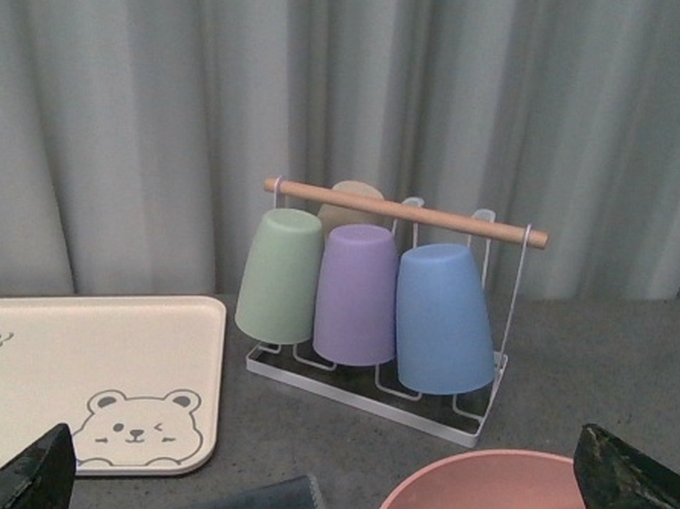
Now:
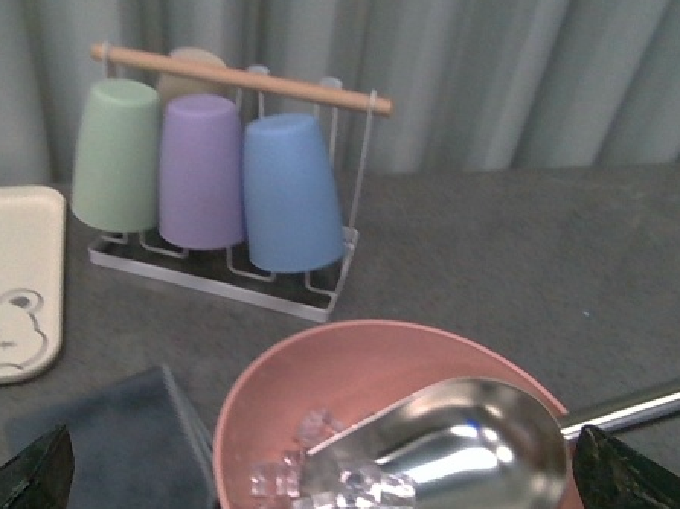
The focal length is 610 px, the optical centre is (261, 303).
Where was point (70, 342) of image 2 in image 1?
[223, 442]
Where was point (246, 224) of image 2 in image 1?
[396, 345]
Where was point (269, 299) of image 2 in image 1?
[414, 418]
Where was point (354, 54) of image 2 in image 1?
[507, 183]
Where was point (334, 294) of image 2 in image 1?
[482, 419]
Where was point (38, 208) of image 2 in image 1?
[204, 316]
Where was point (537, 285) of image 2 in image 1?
out of view
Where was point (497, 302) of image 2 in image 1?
[665, 443]
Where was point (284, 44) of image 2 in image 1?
[438, 175]
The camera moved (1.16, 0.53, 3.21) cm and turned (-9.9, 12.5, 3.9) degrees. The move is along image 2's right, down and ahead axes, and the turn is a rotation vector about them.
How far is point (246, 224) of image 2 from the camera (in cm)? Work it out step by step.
Same point in image 1: (396, 345)
Lens distortion: small
With the camera's turn undone = (396, 345) rotated by (9.9, -12.5, -3.9) degrees = (260, 235)
Disparity in x = 260 − 246 = 14 px
Pixels from centre = 260 − 261 = -1 px
Depth = (focal length × move right − pixels from centre × move ahead) / disparity = (610 × 1.16 − (-1) × 3.21) / 14 = (707.6 − (-3.21)) / 14 = 710.81 / 14 = 50.8 cm
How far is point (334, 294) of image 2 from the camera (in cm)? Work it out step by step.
Same point in image 1: (482, 419)
Lens distortion: small
With the camera's turn undone = (482, 419) rotated by (9.9, -12.5, -3.9) degrees = (341, 299)
Disparity in x = 341 − 334 = 7 px, too small to triangulate
Estimated depth ≈ 54.4 cm
